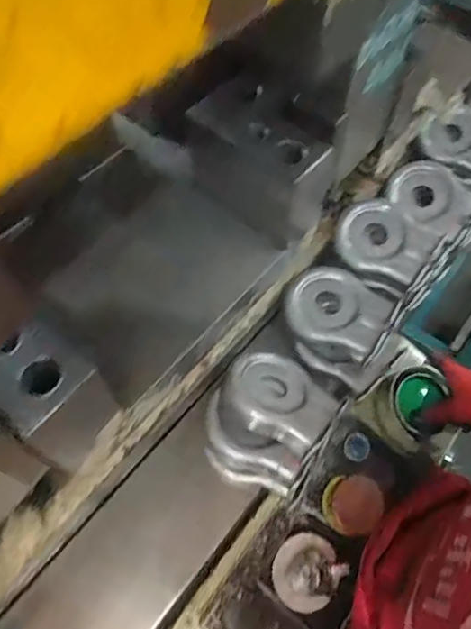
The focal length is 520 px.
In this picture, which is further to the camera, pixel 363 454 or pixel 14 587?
pixel 363 454

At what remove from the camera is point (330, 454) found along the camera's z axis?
574 millimetres

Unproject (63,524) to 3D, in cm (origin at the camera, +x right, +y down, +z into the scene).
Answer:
(-15.6, 19.1, 51.2)

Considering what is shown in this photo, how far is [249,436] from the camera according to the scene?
1.754 feet

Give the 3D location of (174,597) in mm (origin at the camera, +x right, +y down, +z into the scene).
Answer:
(-54, 260, 510)

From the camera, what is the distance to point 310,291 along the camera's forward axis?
0.602 m

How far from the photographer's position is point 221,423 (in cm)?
53.7

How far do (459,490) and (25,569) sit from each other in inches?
15.25

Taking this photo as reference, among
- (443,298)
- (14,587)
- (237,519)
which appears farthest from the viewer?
(443,298)

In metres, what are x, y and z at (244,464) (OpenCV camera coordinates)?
(0.011, 0.146, 0.525)

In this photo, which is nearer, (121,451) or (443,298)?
(121,451)

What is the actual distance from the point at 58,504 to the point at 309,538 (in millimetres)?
243

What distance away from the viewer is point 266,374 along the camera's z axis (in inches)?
22.13

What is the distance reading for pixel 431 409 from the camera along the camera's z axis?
0.566 meters

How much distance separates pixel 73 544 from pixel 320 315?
33.2cm

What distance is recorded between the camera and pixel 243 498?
0.543 meters

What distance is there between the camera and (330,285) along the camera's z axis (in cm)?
60.1

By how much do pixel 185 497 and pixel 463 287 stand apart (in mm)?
1503

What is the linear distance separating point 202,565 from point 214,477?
8.0 centimetres

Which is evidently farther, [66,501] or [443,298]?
[443,298]

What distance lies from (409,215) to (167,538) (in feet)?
1.437

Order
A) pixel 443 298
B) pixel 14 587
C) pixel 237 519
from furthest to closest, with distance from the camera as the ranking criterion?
pixel 443 298 → pixel 237 519 → pixel 14 587

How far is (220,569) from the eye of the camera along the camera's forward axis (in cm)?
52.6
